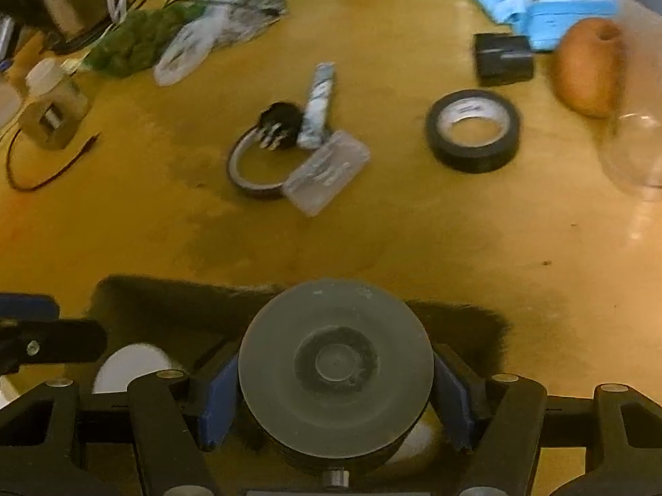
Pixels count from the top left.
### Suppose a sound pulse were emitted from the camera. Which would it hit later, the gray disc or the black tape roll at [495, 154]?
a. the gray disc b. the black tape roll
b.

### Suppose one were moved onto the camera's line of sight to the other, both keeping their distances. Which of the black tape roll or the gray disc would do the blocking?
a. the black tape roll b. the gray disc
b.

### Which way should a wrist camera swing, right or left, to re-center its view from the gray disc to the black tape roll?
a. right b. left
a.

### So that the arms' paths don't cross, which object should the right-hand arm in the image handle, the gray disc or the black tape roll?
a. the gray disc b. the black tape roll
b.

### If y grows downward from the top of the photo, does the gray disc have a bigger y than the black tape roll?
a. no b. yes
b.

